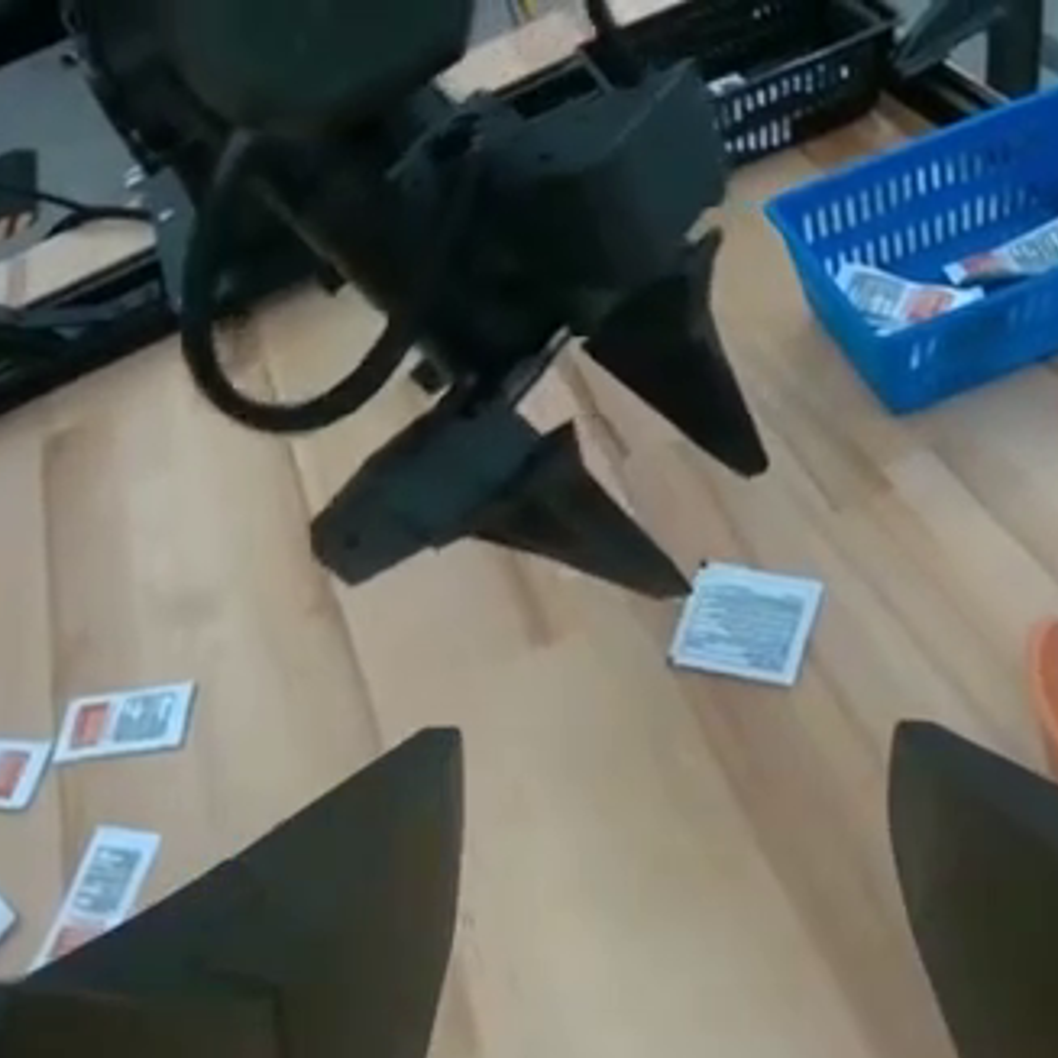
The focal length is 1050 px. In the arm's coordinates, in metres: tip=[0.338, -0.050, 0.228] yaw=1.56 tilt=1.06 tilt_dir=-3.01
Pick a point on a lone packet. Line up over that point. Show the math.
Lone packet: at (749, 622)
Spot straight below the gripper: below the image
Gap right in the image ≈ -0.005 m
Gap up in the image ≈ 0.191 m
Image right, in the arm's axes = (cos(yaw), sin(yaw)) = (cos(1.56), sin(1.56)) = (0.011, 1.000)
Image up, in the arm's axes = (-sin(yaw), cos(yaw)) = (-1.000, 0.011)
Move = gap right * image right + gap up * image up = -0.005 * (0.011, 1.000) + 0.191 * (-1.000, 0.011) = (-0.191, -0.003) m
Target = tip + move = (0.338, -0.050) + (-0.191, -0.003) = (0.147, -0.053) m
Distance to move = sqrt((-0.191)^2 + (-0.003)^2) = 0.191 m
Already lined up (within 0.02 m)? 0.191 >= 0.02, so no
